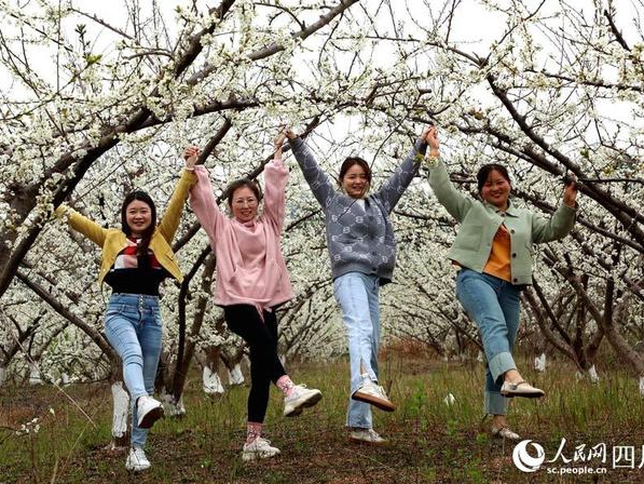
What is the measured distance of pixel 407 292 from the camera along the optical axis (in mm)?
20084

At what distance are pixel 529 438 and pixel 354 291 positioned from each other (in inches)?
53.7

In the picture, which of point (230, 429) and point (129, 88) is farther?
point (230, 429)

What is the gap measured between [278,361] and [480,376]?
249 inches

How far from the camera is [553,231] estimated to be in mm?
4634

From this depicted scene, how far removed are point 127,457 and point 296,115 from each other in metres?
2.27

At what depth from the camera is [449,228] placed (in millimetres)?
10313

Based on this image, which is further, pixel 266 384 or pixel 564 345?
pixel 564 345

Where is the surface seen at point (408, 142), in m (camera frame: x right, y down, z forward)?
(0.71, -0.82, 6.64)

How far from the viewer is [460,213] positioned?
4.75m

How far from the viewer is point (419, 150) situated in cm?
482

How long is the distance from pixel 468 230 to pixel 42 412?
24.4 ft

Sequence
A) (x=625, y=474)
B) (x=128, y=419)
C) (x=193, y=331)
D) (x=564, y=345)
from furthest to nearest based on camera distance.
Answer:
(x=564, y=345) → (x=193, y=331) → (x=128, y=419) → (x=625, y=474)

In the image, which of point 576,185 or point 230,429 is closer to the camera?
point 576,185

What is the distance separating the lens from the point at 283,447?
4.99 meters

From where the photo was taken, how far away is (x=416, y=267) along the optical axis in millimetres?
15257

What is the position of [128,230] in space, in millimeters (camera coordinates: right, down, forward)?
(-1122, -66, 4697)

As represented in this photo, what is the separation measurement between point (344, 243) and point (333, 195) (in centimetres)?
36

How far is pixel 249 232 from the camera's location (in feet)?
15.1

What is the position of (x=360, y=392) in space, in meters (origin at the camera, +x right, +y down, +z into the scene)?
(0.19, 0.75, 4.01)

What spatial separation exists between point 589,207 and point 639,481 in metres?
4.75

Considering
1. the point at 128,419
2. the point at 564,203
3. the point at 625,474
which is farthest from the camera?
the point at 128,419

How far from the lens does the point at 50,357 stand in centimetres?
1181
